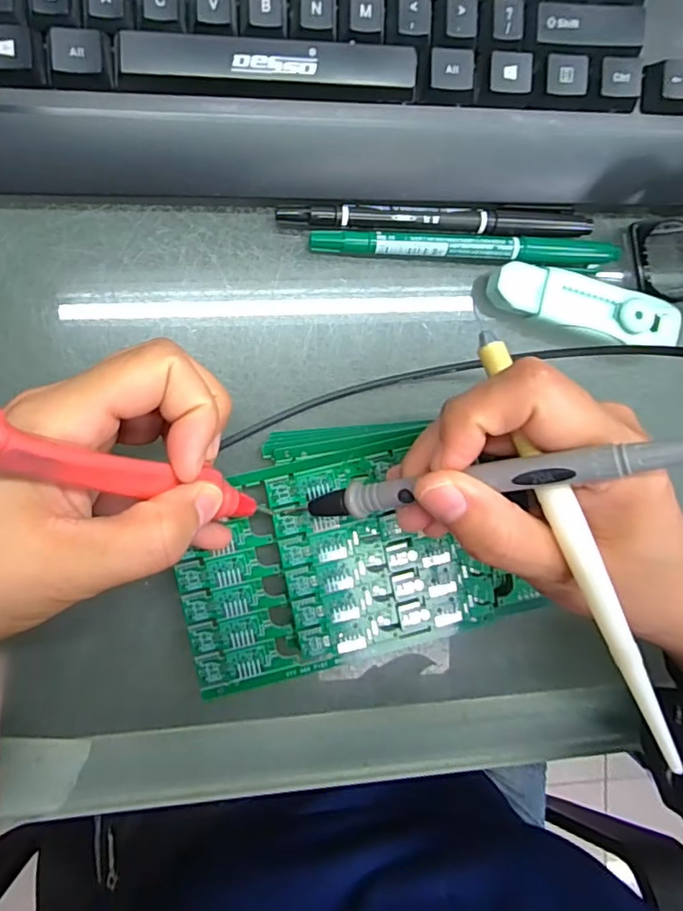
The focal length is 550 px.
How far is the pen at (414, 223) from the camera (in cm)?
24.2
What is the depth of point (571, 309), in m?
0.237
